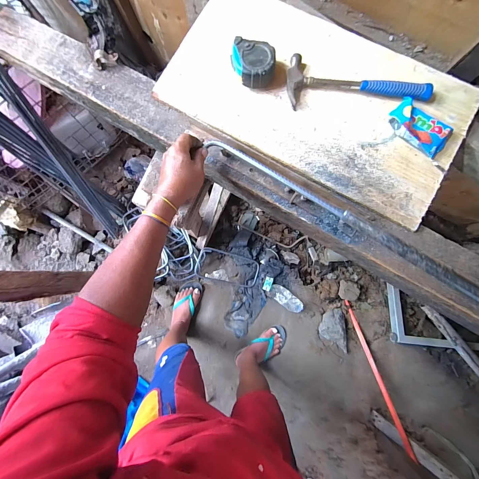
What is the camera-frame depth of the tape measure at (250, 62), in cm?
50.4
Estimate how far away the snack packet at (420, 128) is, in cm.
48.2
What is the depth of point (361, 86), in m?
0.484
